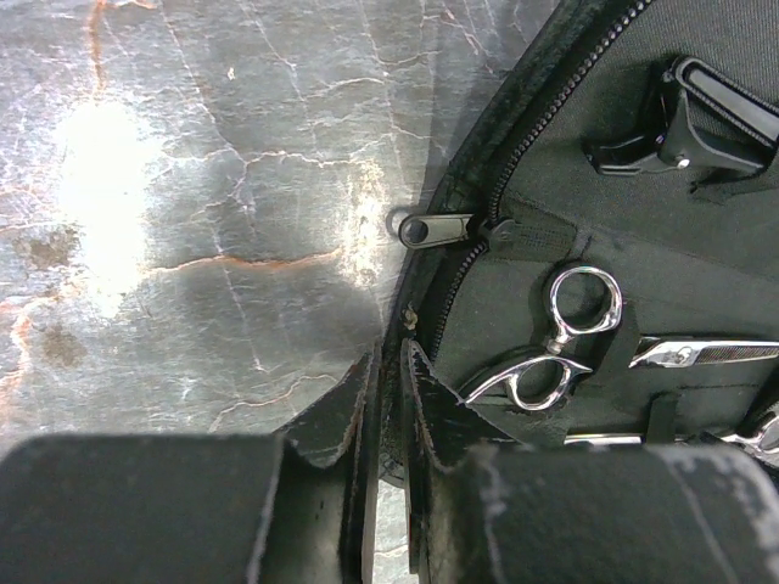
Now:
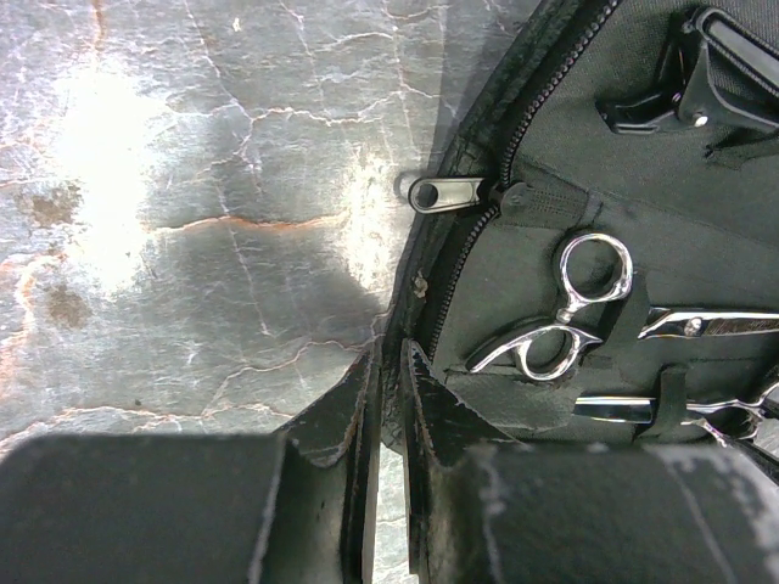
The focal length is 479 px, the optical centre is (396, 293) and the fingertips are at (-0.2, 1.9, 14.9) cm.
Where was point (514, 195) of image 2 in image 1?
[502, 231]
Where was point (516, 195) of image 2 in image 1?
[505, 231]
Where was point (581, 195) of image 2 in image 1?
[569, 229]
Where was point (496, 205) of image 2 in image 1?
[484, 241]
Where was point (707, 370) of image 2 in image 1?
[699, 397]
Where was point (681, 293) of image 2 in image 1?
[671, 323]
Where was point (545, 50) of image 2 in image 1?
[531, 96]
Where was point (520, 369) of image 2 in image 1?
[511, 399]
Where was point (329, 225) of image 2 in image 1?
[322, 262]
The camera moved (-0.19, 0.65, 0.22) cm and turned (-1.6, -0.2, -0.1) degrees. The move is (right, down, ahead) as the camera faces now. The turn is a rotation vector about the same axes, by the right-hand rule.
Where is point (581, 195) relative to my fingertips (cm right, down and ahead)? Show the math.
In image 1: (569, 229)
Lens distortion: small
Corrected for the turn = (569, 229) rotated by (1.6, 0.2, 0.1) degrees = (572, 216)
Disparity in y = 216 - 195 = 21 px
Pixels from centre = 216 - 293 = -77 px
Depth = (focal length × move down - pixels from centre × move ahead) / disparity = (479 × 0.65 - (-77) × 0.22) / 21 = (311.35 - (-16.94)) / 21 = 328.29 / 21 = 15.6 cm
Right of the camera = (x - centre x) × depth / focal length = (581 - 396) × 15.6 / 479 = 6.0 cm
Down from the camera = (y - centre y) × depth / focal length = (195 - 293) × 15.6 / 479 = -3.2 cm
Offset = (right, down, depth) - fingertips = (6.0, -3.2, 15.6) - (-0.2, 1.9, 14.9) = (6.2, -5.1, 0.7) cm
Between the fingers? no
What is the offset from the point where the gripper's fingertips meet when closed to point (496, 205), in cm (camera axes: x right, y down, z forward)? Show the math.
In image 1: (484, 241)
Lens distortion: small
Corrected for the turn = (484, 241) rotated by (1.6, 0.2, 0.1) degrees = (486, 228)
Disparity in y = 228 - 205 = 23 px
Pixels from centre = 228 - 293 = -65 px
Depth = (focal length × move down - pixels from centre × move ahead) / disparity = (479 × 0.65 - (-65) × 0.22) / 23 = (311.35 - (-14.3)) / 23 = 325.65 / 23 = 14.2 cm
Right of the camera = (x - centre x) × depth / focal length = (496 - 396) × 14.2 / 479 = 3.0 cm
Down from the camera = (y - centre y) × depth / focal length = (205 - 293) × 14.2 / 479 = -2.6 cm
Offset = (right, down, depth) - fingertips = (3.0, -2.6, 14.2) - (-0.2, 1.9, 14.9) = (3.2, -4.5, -0.7) cm
Between the fingers? no
